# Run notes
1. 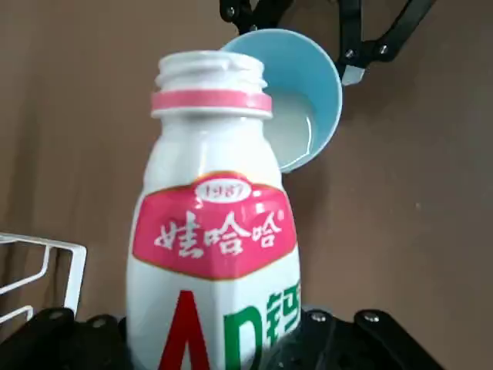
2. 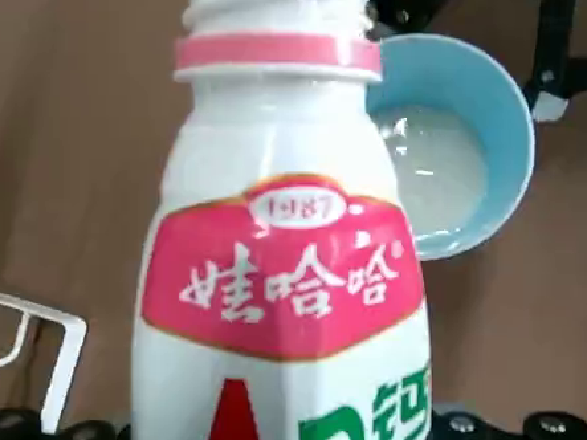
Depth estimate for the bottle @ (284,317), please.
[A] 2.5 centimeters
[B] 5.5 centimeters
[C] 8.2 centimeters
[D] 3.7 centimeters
C
